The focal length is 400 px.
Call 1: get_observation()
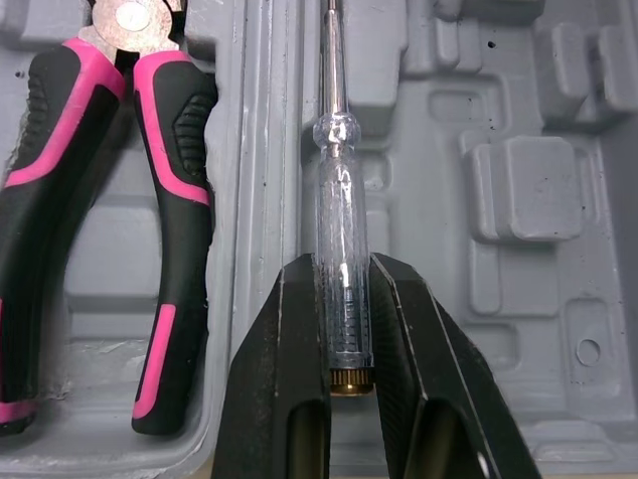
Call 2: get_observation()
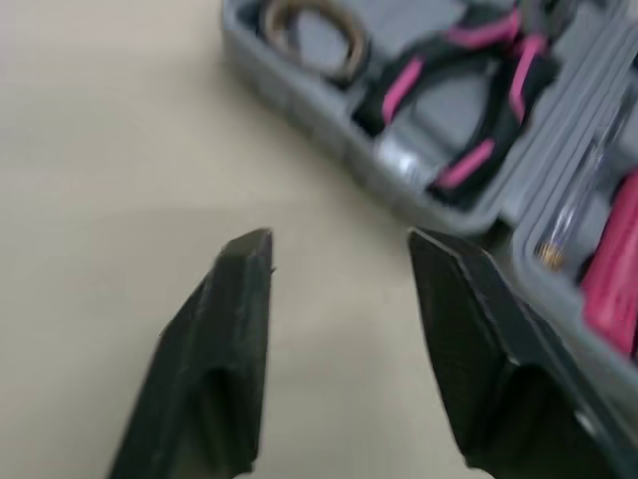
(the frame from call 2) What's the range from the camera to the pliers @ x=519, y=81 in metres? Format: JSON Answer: {"result_m": 0.175}
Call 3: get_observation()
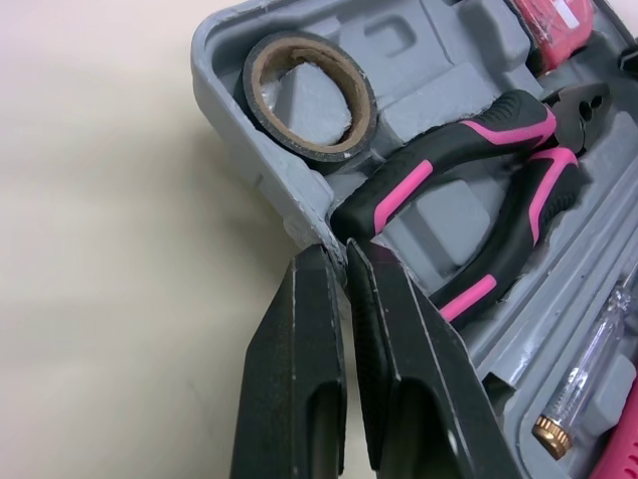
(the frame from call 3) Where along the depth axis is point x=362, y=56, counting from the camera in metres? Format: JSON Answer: {"result_m": 0.134}
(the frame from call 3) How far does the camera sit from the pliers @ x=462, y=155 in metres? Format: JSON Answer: {"result_m": 0.126}
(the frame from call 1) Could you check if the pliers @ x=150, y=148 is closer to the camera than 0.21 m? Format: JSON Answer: {"result": true}
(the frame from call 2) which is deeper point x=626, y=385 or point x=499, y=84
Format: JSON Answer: {"result": "point x=499, y=84"}
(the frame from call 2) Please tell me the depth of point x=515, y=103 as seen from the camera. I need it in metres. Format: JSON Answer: {"result_m": 0.171}
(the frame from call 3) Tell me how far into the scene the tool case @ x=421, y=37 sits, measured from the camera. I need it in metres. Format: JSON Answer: {"result_m": 0.148}
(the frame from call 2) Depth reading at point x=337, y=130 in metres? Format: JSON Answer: {"result_m": 0.144}
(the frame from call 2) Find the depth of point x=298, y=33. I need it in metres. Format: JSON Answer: {"result_m": 0.158}
